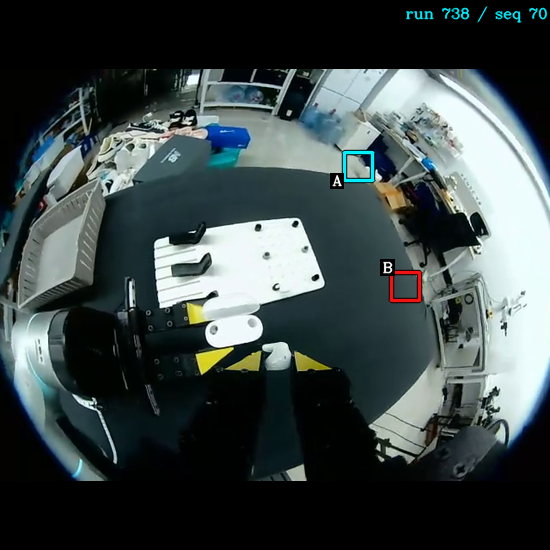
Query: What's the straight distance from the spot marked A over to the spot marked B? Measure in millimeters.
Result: 2434 millimetres or so.
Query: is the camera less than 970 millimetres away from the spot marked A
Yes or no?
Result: no
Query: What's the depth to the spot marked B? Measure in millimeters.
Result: About 439 millimetres from the camera.
